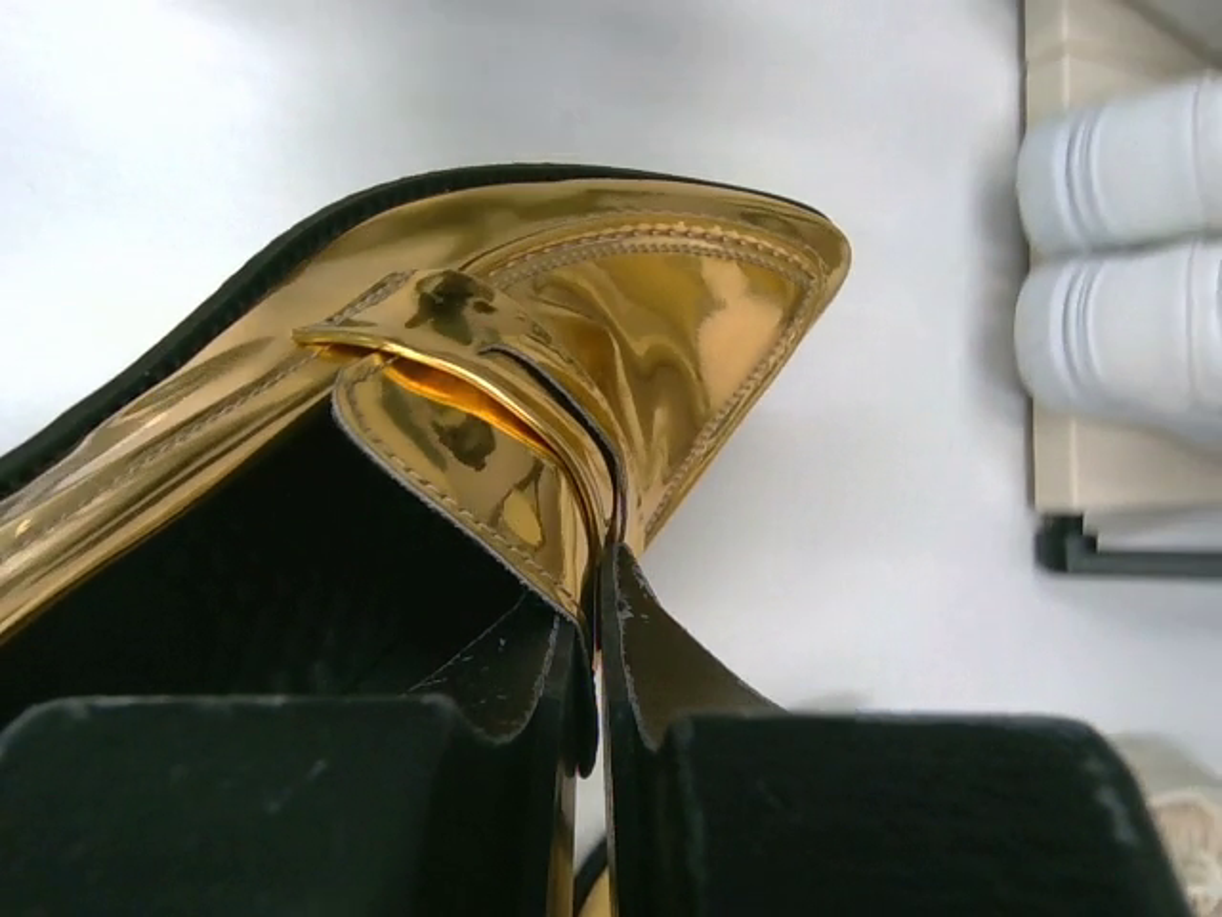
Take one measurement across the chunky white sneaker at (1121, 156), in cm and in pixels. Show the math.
Real span ≈ 6.2 cm
Edge pixels: (1114, 100), (1134, 244)
Span in the image = √((1134 − 1114)² + (244 − 100)²) = 145 px
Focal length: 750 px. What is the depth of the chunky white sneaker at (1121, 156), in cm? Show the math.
Depth = focal length × real span / span in the image = 750 × 6.2 / 145 = 32.1 cm
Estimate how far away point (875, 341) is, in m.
0.354
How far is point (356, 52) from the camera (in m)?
0.271
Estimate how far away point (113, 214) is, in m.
0.244
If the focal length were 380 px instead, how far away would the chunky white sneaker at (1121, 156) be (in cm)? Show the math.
Depth = focal length × real span / span in the image = 380 × 6.2 / 145 = 16.2 cm
